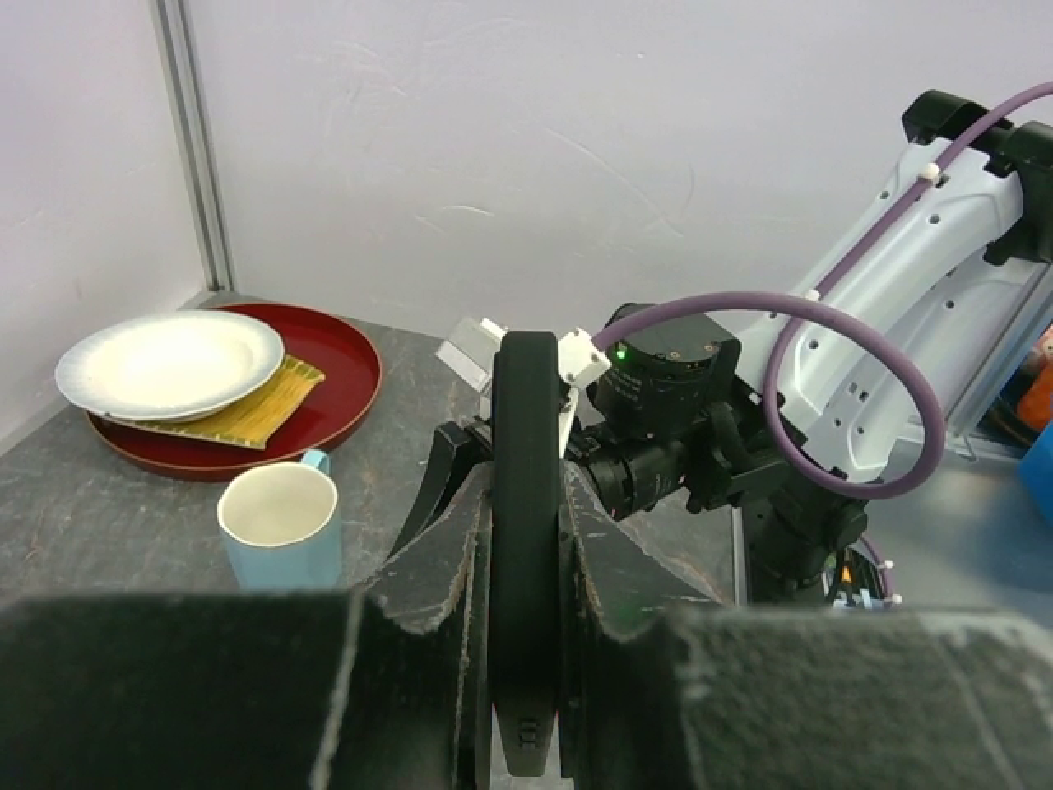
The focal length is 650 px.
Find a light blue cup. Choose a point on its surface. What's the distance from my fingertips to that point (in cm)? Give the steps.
Where the fingertips would meet: pixel (528, 478), depth ≈ 14.9 cm
Light blue cup: pixel (280, 509), depth ≈ 48.0 cm
Forward = object depth − fingertip depth = 48.0 − 14.9 = 33.1 cm
Right of the fingertips ≈ -18.9 cm
Down from the fingertips ≈ 6.5 cm
Distance = √(forward² + right² + down²) = √(33.1² + (-18.9)² + 6.5²) = 38.7 cm
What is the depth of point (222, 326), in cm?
72.4
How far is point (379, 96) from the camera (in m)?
0.742
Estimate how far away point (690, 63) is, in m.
0.661
